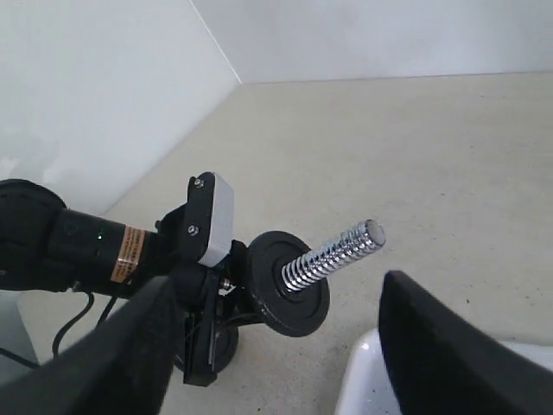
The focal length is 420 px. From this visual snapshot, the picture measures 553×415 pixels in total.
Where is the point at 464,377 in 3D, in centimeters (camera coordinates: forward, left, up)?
(7.1, -3.1, -3.1)

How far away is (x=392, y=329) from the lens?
0.350 feet

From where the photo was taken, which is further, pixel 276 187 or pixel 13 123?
pixel 13 123

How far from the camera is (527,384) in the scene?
66 mm

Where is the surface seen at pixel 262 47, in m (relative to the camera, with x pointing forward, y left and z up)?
(0.920, 0.027, 0.305)

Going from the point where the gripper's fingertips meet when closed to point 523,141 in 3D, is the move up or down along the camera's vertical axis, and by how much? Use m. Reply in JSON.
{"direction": "up", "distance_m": 0.089}

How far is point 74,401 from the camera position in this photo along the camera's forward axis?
0.208 feet

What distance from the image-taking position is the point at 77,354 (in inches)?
3.11

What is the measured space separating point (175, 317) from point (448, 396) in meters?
0.071

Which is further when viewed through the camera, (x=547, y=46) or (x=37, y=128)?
(x=37, y=128)

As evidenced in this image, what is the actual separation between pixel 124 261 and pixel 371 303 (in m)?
0.242

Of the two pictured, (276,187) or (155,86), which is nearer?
(276,187)

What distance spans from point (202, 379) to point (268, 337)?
160 mm

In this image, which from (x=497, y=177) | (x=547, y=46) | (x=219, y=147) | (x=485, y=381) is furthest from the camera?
(x=219, y=147)

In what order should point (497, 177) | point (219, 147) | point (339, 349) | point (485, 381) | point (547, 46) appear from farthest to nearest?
point (219, 147) → point (547, 46) → point (497, 177) → point (339, 349) → point (485, 381)

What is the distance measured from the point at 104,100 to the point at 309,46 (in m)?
0.422

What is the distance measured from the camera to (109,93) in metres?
0.868

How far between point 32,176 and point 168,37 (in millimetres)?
399

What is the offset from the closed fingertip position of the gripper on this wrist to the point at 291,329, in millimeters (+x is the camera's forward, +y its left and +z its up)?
(180, -10, -65)

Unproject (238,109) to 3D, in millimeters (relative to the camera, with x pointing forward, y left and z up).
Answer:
(1020, 88, 192)

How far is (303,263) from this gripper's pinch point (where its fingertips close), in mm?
181

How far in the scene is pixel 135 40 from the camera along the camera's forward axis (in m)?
0.883

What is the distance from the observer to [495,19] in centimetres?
55.1

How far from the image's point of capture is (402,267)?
44.7 cm

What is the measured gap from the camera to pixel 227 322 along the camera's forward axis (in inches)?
13.07

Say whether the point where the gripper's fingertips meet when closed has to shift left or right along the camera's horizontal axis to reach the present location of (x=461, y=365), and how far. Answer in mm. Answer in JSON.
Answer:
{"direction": "right", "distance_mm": 30}

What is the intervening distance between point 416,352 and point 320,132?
2.177 ft
